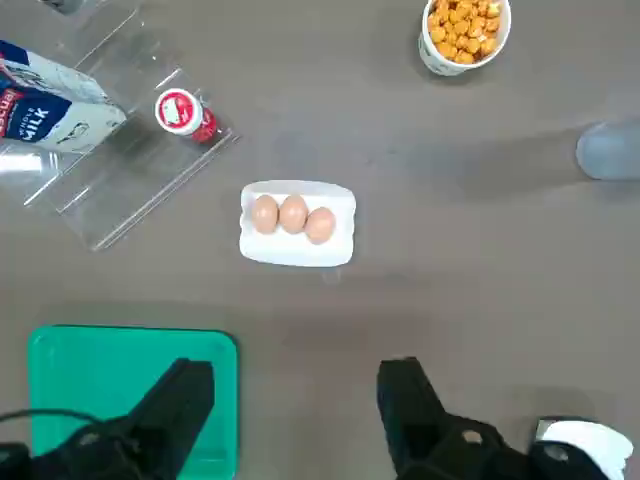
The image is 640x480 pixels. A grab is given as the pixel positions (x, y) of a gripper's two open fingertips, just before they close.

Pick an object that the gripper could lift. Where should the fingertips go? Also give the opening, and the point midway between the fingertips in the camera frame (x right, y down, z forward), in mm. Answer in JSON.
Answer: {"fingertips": [[171, 141], [198, 90]], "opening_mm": 75, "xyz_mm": [-181, -169, 506]}

